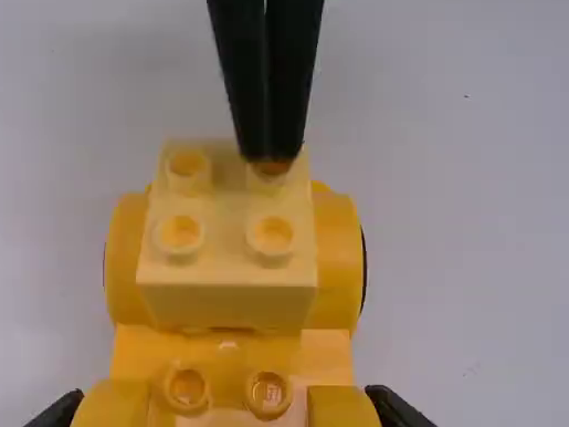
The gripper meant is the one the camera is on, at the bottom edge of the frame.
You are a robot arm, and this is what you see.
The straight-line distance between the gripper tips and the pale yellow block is 3.6 cm.
